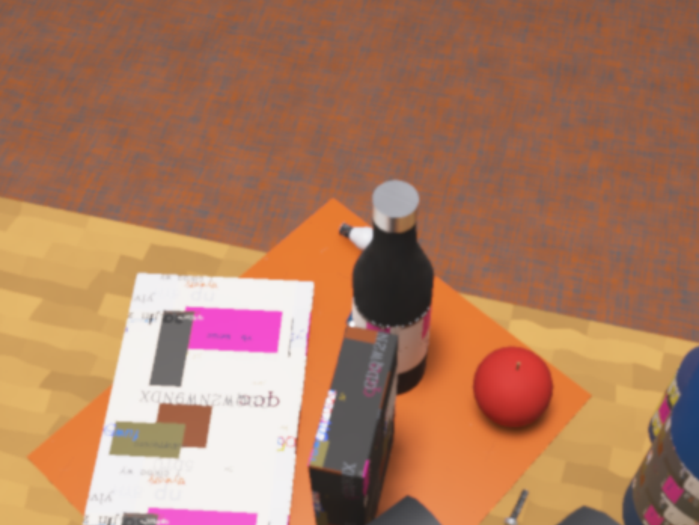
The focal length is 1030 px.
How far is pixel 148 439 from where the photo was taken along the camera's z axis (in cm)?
82.0

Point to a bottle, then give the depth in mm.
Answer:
(396, 281), 715 mm

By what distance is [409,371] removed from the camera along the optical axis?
2.681 ft

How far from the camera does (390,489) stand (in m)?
0.803

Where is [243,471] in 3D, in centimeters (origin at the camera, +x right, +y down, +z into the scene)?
(-8.2, 16.1, 80.3)

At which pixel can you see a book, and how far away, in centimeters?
(205, 409), 83.3 centimeters

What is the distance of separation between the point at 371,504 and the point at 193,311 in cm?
25.2

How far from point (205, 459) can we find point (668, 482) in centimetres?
35.0

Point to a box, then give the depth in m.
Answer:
(354, 436), 0.642 m

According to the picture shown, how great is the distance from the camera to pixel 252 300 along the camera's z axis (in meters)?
0.887

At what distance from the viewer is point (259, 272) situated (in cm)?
91.5

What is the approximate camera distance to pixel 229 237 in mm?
1709

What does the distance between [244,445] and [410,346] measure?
0.509 feet

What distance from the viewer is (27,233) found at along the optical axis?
94.5 cm

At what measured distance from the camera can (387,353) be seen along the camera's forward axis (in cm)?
67.4

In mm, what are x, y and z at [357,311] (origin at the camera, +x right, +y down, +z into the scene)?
(6, 36, 760)
